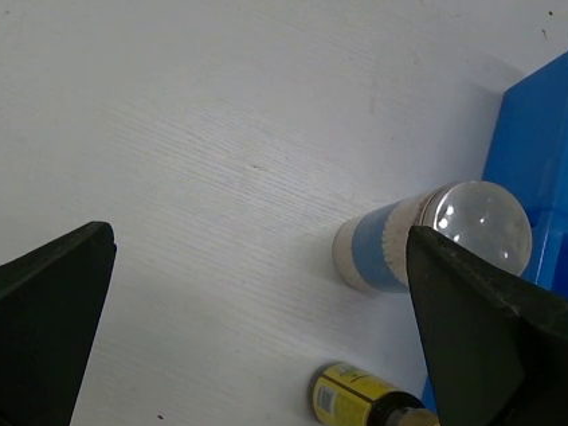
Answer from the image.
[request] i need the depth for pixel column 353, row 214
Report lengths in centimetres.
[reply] 41.1
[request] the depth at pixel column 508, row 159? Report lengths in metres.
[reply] 0.409
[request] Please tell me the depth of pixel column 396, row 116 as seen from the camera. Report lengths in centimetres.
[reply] 43.4
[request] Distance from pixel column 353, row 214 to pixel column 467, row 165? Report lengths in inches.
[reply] 4.4
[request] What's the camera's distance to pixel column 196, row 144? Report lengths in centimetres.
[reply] 39.1
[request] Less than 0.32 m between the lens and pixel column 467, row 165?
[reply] no
